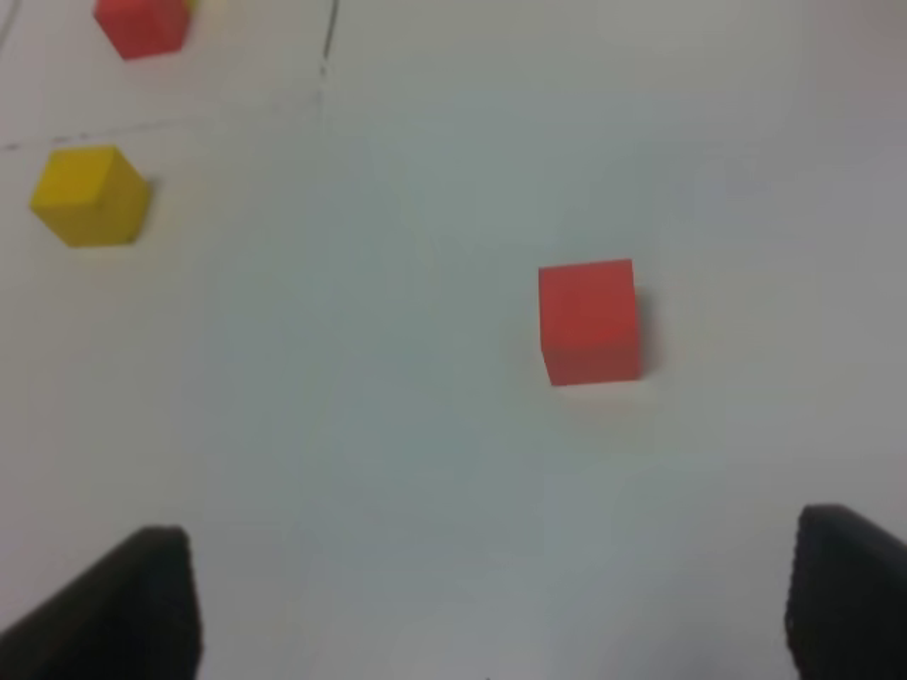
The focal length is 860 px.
Q1. Knock the red block at (587, 301) into the yellow cube at (92, 199): which way does the yellow cube at (92, 199) go on camera, right or left?
A1. Left

Q2. Suppose I rotate this shot 90° counterclockwise to make it portrait. Will the yellow cube at (92, 199) sit lower or higher in the frame than the red block at (587, 301)?
A2. Lower

